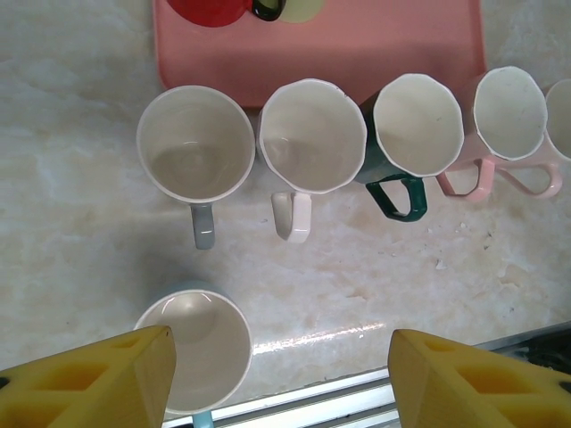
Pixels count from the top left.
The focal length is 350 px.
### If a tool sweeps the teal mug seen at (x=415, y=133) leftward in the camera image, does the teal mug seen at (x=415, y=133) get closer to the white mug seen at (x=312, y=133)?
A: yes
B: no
A

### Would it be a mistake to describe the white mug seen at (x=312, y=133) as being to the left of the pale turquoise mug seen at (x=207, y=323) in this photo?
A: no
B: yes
B

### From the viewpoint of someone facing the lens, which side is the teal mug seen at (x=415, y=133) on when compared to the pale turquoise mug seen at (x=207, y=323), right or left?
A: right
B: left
B

